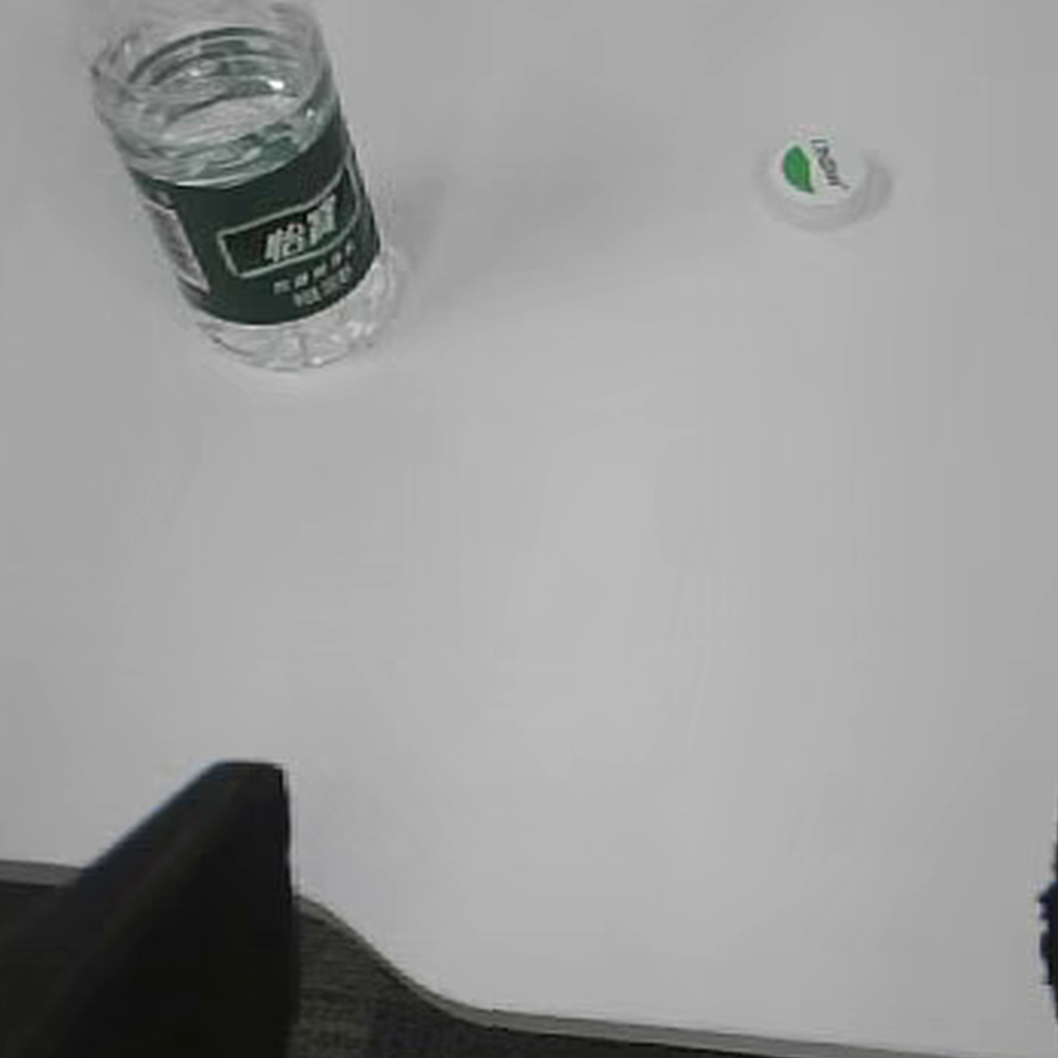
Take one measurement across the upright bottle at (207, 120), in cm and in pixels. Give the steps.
True size ≈ 5.6 cm
Endpoints: (117, 148), (335, 82)
Size in the image = √((335 - 117)² + (148 - 82)²) = 228 px
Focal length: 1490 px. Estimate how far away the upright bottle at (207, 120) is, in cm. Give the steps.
Depth = focal length × true size / size in the image = 1490 × 5.6 / 228 = 36.6 cm
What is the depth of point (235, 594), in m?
0.398
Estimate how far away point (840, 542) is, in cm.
40.2
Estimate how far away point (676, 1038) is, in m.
0.339
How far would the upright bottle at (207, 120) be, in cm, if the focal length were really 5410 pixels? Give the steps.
Depth = focal length × true size / size in the image = 5410 × 5.6 / 228 = 132.9 cm
